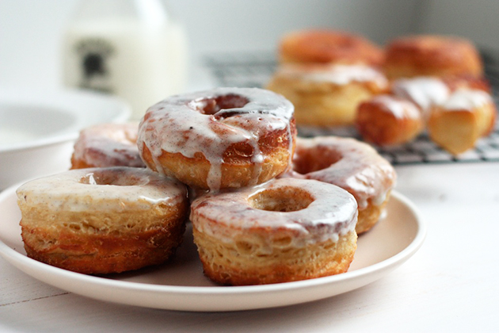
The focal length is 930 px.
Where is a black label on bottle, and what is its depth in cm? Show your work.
Location: (94, 63)
Edge pixels: (91, 38), (98, 90)
Size in pixels = √((98 − 91)² + (90 − 38)²) = 52 px
Real size ≈ 4.7 cm
Depth = focal length × real size ÷ size in pixels = 930 × 4.7 ÷ 52 = 84.1 cm
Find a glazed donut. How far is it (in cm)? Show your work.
Location: (102, 219)
Edge pixels: (21, 222), (186, 216)
Size in pixels = √((186 − 21)² + (222 − 216)²) = 165 px
Real size ≈ 7.9 cm
Depth = focal length × real size ÷ size in pixels = 930 × 7.9 ÷ 165 = 44.5 cm
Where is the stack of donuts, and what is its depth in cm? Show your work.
Location: (210, 189)
Edge pixels: (20, 202), (394, 183)
Size in pixels = √((394 − 20)² + (202 − 183)²) = 374 px
Real size ≈ 18.3 cm
Depth = focal length × real size ÷ size in pixels = 930 × 18.3 ÷ 374 = 45.5 cm
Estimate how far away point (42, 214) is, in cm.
44.6
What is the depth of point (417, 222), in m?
0.50
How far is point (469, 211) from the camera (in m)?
0.60
